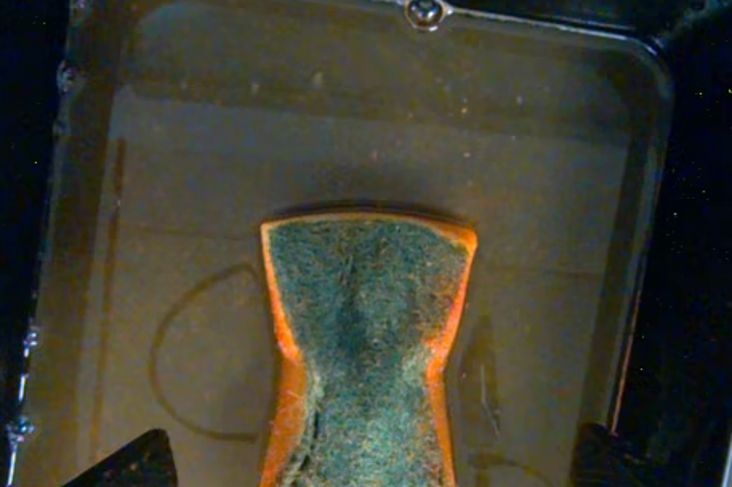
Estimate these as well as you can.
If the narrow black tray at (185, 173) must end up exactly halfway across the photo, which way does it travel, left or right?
right

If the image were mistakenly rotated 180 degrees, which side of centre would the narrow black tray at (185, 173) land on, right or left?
right

